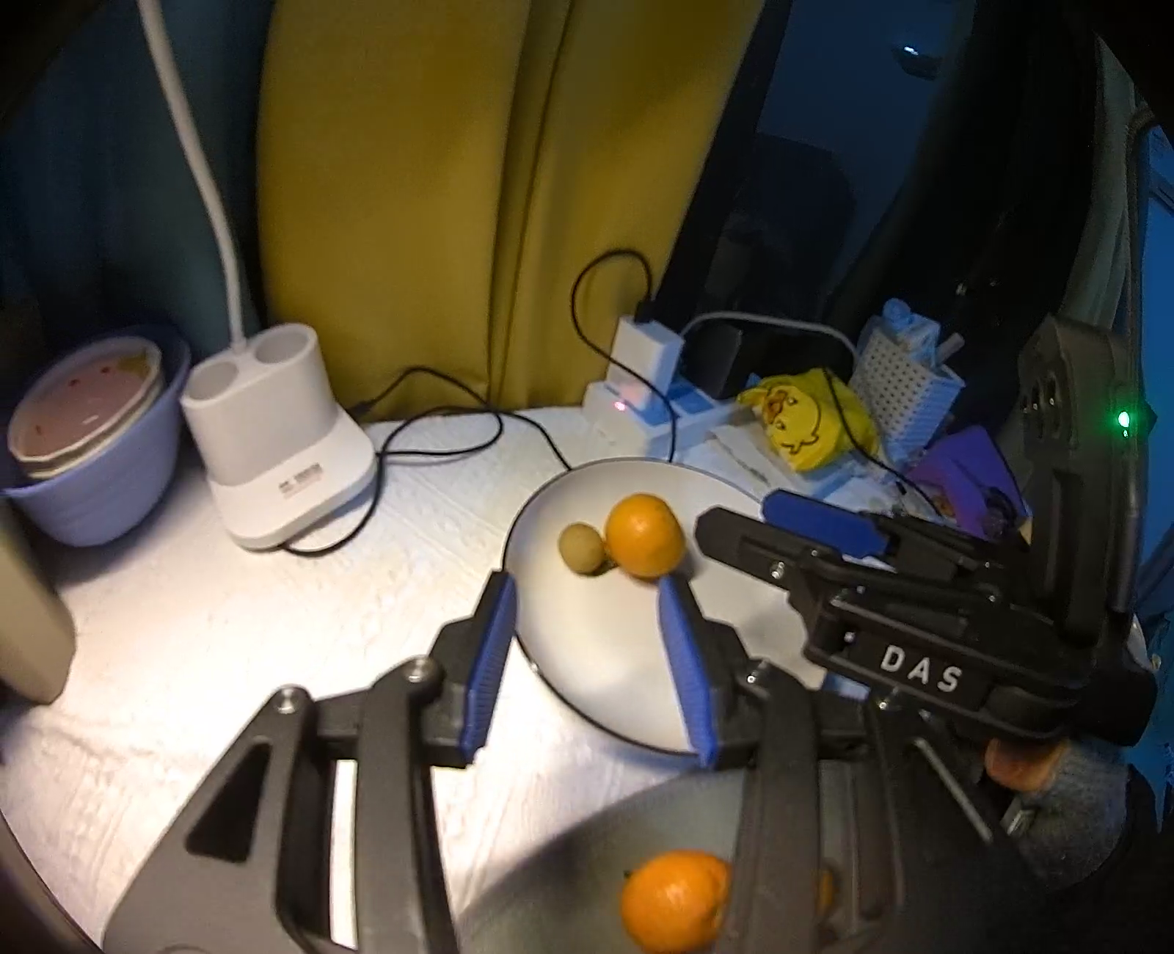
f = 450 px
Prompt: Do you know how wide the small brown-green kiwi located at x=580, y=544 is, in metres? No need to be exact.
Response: It measures about 0.02 m.

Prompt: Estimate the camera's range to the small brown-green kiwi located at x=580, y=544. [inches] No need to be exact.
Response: Close to 9 in.

